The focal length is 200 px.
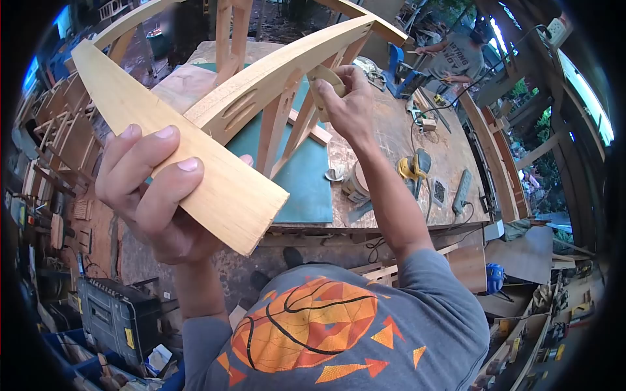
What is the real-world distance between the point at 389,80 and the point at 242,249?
47.09 inches

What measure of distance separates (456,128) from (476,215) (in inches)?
24.27

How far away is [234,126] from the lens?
13.8 centimetres

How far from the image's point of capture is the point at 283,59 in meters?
0.14

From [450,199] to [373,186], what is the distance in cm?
75.9

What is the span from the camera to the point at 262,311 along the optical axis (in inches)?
12.20

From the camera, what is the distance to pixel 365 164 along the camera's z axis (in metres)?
0.32

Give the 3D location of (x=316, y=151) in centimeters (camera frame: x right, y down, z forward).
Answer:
(1.1, -12.9, 64.4)

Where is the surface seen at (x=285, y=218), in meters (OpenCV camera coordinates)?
(-0.079, 0.076, 0.573)

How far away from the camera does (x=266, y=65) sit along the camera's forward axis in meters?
0.13

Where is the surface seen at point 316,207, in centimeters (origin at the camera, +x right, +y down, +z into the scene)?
(1.1, 4.6, 57.3)

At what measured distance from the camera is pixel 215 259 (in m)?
1.21

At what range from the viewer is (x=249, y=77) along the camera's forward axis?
12.2 cm

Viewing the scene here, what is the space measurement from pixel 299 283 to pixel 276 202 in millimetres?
333

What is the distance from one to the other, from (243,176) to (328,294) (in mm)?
266

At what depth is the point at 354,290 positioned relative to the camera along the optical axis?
10.41 inches

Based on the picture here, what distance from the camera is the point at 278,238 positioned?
1.13m

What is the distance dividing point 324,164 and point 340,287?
1.362 feet
